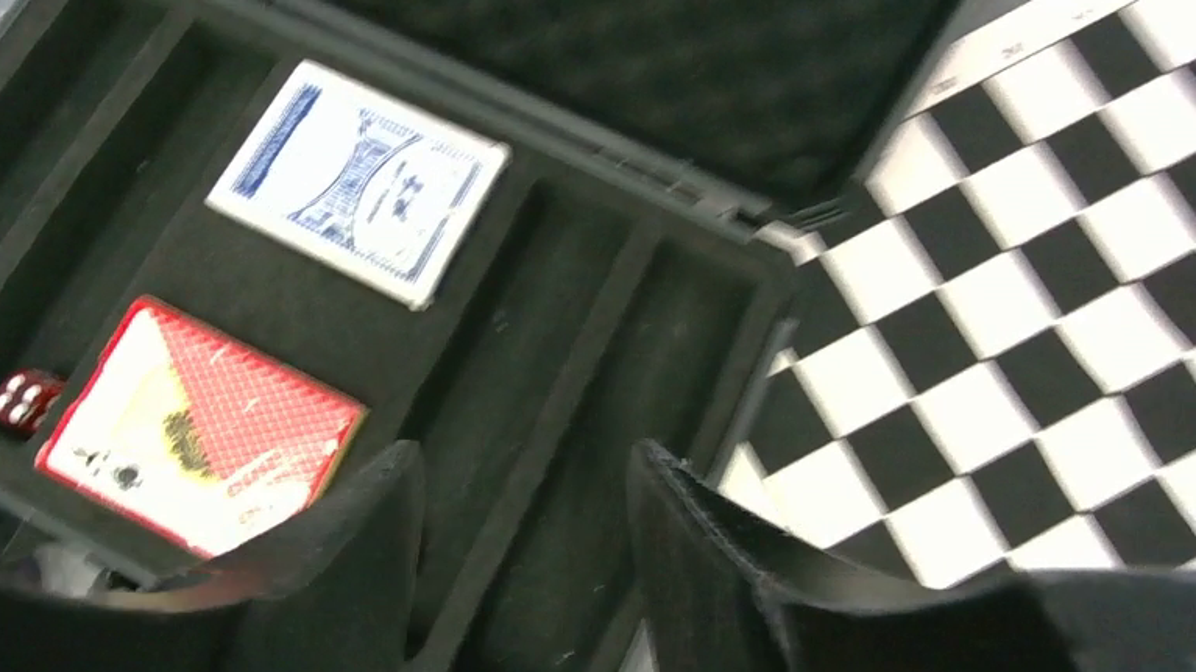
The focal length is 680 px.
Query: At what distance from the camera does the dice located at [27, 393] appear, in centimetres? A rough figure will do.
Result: 24 cm
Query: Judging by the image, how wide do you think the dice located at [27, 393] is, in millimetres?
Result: 19 mm
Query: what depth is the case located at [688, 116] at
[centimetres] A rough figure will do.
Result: 26 cm
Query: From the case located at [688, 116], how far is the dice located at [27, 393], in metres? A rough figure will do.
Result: 0.26 m
